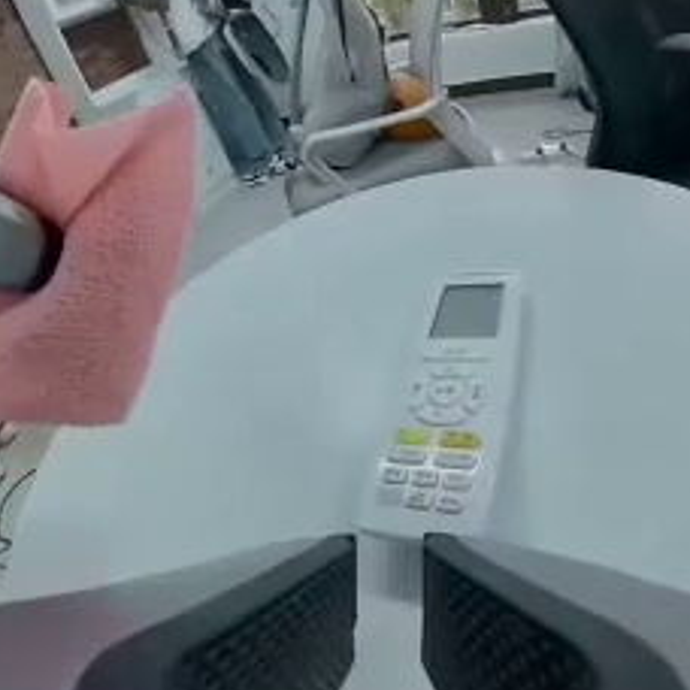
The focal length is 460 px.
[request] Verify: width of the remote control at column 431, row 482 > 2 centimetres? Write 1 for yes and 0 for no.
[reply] 1
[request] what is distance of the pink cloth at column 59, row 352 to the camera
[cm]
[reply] 12
